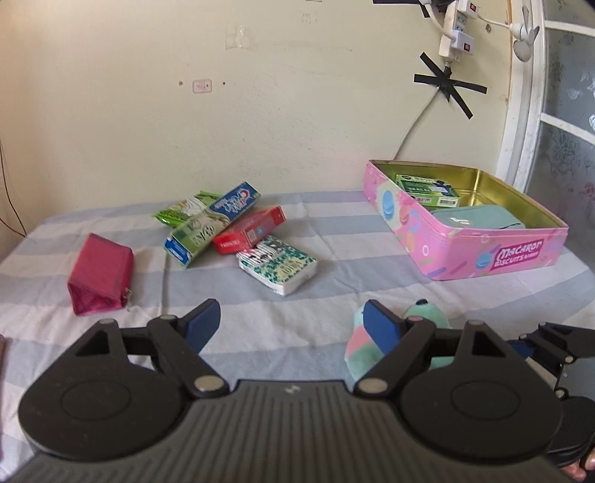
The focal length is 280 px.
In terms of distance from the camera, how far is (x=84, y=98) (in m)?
0.36

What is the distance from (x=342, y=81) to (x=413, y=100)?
0.532 ft

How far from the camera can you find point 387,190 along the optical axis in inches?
16.31

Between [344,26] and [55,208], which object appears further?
[55,208]

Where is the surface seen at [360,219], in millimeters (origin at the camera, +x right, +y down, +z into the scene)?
(112, -34, 441)

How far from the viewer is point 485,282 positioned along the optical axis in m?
0.29

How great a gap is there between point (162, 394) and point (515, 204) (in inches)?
24.48

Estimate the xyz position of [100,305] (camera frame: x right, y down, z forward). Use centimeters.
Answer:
(-21.1, 7.3, 25.0)

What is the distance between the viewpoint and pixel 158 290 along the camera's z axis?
285 millimetres

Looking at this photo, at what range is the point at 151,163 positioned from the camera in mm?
467

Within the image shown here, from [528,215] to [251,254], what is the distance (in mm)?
514

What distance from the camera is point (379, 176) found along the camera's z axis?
17.51 inches

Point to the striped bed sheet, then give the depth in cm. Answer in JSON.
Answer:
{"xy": [335, 238], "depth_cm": 38.5}

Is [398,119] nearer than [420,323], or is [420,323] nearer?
[420,323]

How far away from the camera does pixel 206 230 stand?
340 mm

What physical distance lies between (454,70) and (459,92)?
0.06 meters

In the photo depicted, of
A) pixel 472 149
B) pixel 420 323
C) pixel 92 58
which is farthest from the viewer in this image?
pixel 472 149

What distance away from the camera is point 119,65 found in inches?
13.96
